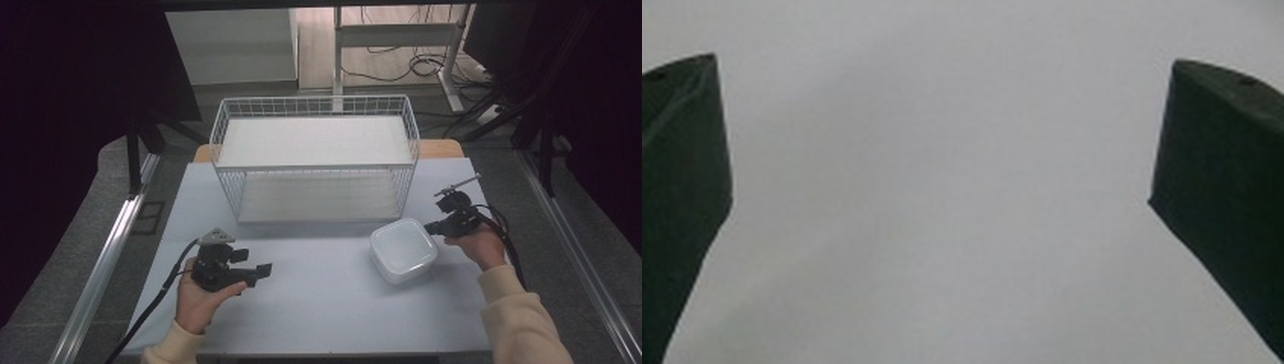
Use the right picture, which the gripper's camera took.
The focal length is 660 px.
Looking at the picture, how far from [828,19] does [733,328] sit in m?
0.097

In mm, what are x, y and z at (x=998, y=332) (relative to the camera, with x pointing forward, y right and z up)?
(185, 9, -40)

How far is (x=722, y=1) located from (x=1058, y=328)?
0.451ft

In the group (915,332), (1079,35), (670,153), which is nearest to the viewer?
(670,153)

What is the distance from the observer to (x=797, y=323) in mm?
164

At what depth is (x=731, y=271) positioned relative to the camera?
0.162m

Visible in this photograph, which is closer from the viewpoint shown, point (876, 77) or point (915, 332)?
point (915, 332)

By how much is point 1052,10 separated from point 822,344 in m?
0.143

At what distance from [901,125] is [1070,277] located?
0.067m

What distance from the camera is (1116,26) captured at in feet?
0.813

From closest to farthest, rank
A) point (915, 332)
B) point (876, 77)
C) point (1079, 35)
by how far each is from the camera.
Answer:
point (915, 332)
point (876, 77)
point (1079, 35)

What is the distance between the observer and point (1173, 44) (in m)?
0.256

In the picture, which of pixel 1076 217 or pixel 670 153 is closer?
pixel 670 153

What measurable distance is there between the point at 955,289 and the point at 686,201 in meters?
0.106

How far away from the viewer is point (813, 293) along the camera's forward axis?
16.9 cm

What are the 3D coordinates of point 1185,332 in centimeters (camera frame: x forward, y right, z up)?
(20.9, 6.6, -4.4)

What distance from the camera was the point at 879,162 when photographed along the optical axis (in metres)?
0.189

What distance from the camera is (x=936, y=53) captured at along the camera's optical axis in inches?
8.34

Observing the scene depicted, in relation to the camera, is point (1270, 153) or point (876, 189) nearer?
point (1270, 153)

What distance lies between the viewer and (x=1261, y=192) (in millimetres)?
91

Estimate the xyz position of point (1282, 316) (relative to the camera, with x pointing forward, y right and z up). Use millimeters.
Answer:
(90, 40, -17)

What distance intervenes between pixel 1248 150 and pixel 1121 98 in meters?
0.145

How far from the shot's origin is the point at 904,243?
0.602ft
